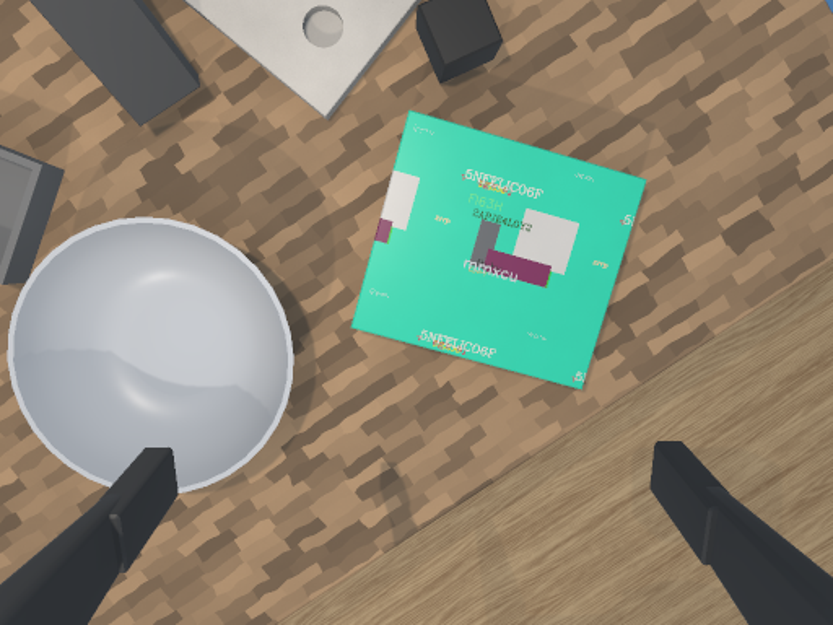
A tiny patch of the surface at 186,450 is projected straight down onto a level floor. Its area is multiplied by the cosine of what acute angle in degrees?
about 49°
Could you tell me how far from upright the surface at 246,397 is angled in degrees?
about 50°
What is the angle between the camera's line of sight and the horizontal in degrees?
about 83°
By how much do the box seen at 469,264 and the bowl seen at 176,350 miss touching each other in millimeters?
about 35 millimetres
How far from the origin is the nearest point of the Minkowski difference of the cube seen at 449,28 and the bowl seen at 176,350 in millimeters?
about 147 millimetres
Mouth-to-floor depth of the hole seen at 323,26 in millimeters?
about 8 millimetres
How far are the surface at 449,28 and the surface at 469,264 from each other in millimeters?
about 127 millimetres
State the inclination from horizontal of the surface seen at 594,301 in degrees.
about 0°
